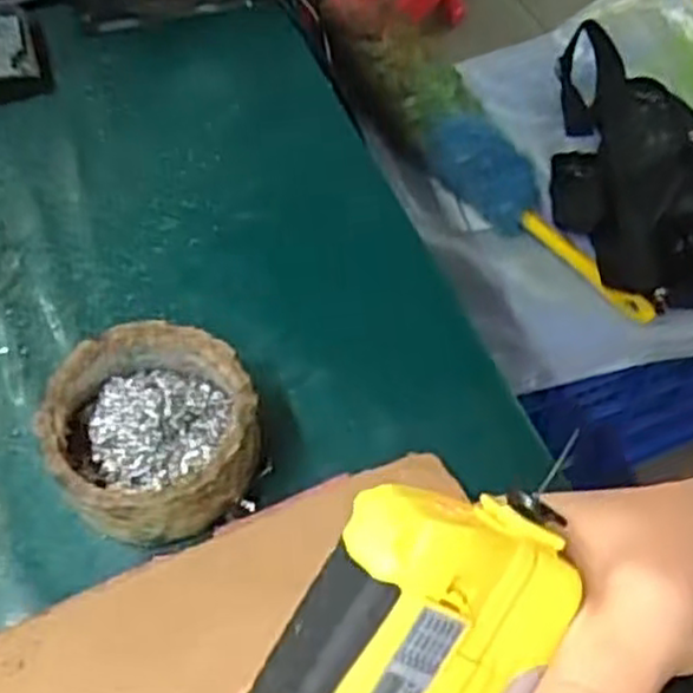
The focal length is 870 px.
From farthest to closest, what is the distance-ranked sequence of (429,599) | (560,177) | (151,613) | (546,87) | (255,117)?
(546,87) → (560,177) → (255,117) → (151,613) → (429,599)

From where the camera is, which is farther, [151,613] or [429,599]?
[151,613]

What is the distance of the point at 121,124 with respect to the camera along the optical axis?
50.6 centimetres

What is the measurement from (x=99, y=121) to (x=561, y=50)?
0.73m

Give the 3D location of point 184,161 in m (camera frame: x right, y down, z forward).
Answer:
(-0.089, -0.102, 0.481)

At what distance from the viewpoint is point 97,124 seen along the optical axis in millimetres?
505

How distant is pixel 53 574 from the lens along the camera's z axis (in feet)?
1.11

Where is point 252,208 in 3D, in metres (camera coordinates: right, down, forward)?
(-0.050, -0.073, 0.461)

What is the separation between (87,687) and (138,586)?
38mm

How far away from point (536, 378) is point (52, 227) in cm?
50.1

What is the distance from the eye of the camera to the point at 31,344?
0.41 meters

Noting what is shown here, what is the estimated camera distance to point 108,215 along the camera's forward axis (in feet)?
1.52

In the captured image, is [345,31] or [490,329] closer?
[490,329]

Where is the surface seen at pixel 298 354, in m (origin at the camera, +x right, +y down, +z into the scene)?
(-0.022, 0.004, 0.401)

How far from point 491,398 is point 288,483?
0.11 metres

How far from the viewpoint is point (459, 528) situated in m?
0.18

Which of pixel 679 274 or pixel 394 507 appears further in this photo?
pixel 679 274

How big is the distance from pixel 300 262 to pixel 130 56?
0.20m

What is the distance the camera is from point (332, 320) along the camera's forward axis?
42.3 centimetres

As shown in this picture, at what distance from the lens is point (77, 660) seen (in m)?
0.30

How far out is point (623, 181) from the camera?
89.8 centimetres

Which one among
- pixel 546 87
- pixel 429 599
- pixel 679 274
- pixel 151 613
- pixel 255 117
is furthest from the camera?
pixel 546 87

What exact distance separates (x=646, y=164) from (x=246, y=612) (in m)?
0.71
